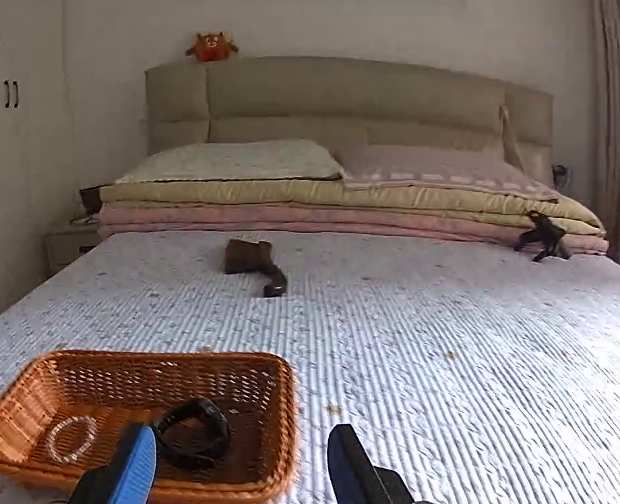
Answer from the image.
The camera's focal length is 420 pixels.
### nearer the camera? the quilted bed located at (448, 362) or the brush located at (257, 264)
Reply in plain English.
The quilted bed is closer.

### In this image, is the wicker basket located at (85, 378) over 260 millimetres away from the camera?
Yes.

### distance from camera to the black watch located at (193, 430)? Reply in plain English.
It's 341 millimetres away.

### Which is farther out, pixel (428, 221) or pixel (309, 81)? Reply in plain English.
Farther: pixel (309, 81)

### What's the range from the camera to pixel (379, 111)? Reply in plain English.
I'd estimate 1682 millimetres.

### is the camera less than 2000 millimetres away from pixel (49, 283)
Yes.

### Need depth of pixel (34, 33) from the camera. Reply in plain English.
About 1424 millimetres.

